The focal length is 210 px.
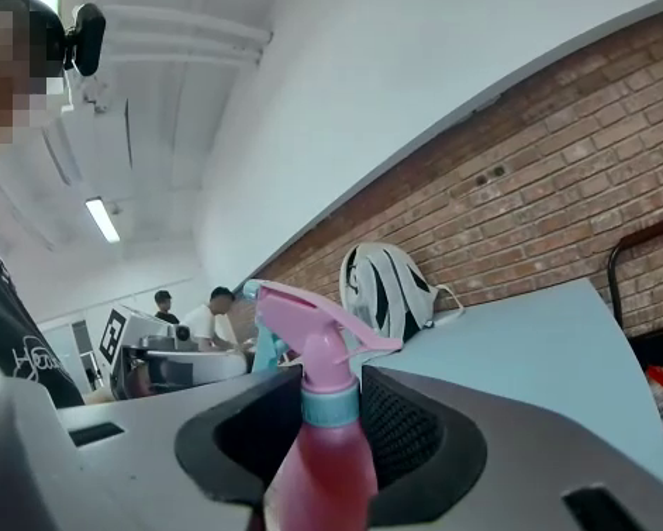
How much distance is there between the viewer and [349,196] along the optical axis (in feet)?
3.403

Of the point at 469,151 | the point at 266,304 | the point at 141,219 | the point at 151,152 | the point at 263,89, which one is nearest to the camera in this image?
the point at 266,304

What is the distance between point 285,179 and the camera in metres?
1.278

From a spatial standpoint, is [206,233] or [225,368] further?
[206,233]

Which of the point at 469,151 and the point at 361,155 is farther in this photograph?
the point at 361,155

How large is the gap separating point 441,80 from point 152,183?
338.6 centimetres

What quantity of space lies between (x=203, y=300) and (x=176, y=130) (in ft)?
10.278

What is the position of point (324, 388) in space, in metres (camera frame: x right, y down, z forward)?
(-0.004, 0.060, 0.095)

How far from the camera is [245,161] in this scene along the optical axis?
1.619 m

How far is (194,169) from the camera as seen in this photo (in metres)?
2.494

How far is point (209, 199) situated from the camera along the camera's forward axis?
2.629 metres

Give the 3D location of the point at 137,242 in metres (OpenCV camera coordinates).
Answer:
(-3.769, -0.441, 3.280)

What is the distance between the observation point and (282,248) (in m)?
1.554

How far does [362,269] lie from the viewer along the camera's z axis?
0.760 metres

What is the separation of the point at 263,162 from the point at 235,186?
2.027ft

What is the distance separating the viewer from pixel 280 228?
56.83 inches

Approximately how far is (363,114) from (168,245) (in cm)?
446.3

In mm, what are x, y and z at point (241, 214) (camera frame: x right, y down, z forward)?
(-853, -480, 1899)

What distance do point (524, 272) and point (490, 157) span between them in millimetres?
432

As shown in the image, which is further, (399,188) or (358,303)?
(399,188)

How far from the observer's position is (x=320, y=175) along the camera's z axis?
1.052m

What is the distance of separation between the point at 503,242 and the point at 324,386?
84.7 centimetres

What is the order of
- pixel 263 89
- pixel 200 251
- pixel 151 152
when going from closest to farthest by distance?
pixel 263 89, pixel 151 152, pixel 200 251
